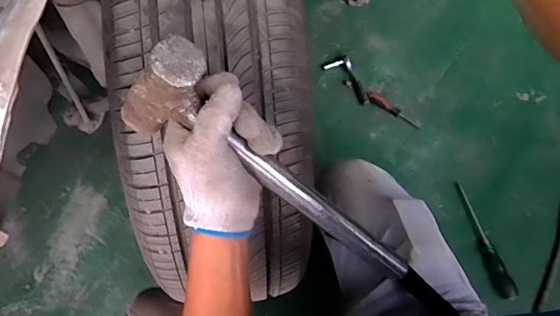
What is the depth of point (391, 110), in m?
1.077
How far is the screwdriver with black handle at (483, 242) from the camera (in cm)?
95.4
